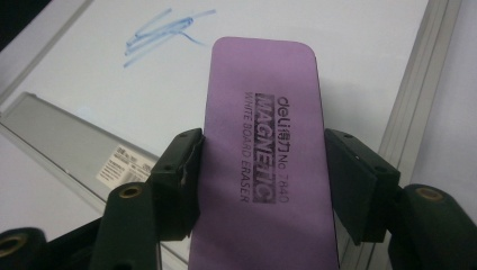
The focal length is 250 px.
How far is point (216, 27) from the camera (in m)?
0.234
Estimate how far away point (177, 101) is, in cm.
20.9
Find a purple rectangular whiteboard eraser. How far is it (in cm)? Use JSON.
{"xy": [263, 228], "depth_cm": 8.1}
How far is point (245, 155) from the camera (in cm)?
9.1
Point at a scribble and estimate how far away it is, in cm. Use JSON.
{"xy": [153, 35], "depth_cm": 26.6}
